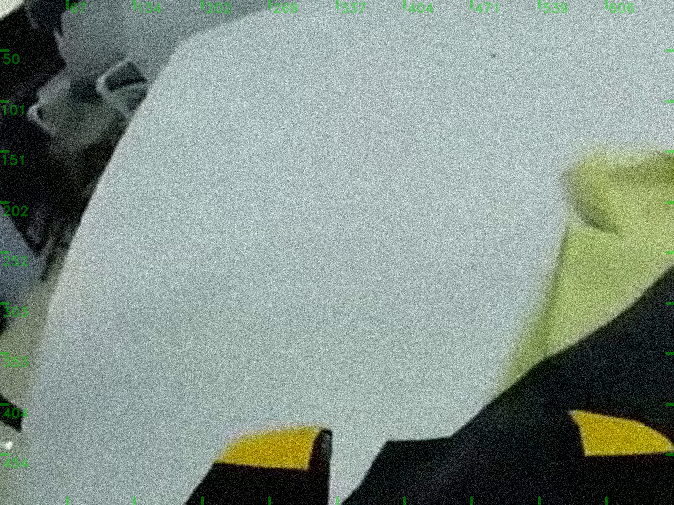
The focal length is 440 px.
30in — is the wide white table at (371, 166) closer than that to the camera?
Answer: yep
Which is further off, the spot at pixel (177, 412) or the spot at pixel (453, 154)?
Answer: the spot at pixel (453, 154)
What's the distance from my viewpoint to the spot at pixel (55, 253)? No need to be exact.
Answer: 72in
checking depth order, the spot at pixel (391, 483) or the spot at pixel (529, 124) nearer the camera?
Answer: the spot at pixel (391, 483)
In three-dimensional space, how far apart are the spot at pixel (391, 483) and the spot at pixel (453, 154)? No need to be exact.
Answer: 10in
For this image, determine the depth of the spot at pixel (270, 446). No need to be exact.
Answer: 4in
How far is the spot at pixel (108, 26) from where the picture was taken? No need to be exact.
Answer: 63in
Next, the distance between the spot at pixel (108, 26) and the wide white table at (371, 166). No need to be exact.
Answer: 75in
